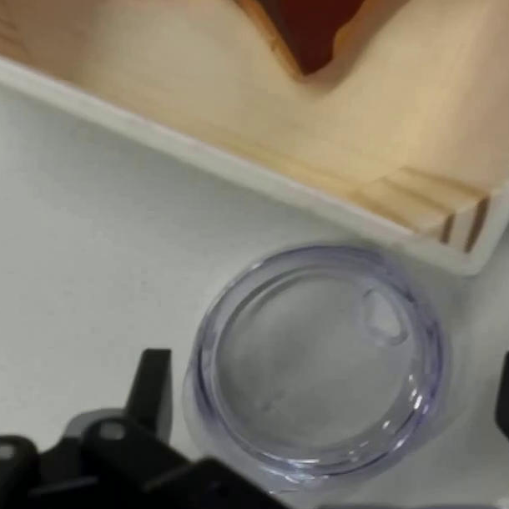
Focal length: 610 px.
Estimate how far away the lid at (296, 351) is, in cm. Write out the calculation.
Real size ≈ 8.0 cm
Edge pixels: (220, 294), (410, 436)
Size in the image = sqrt((410 - 220)^2 + (436 - 294)^2) = 237 px
Depth = focal length * real size / size in the image = 610 * 8.0 / 237 = 20.6 cm
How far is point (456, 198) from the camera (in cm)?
12.9
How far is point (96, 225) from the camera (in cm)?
18.2
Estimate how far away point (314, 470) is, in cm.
20.4
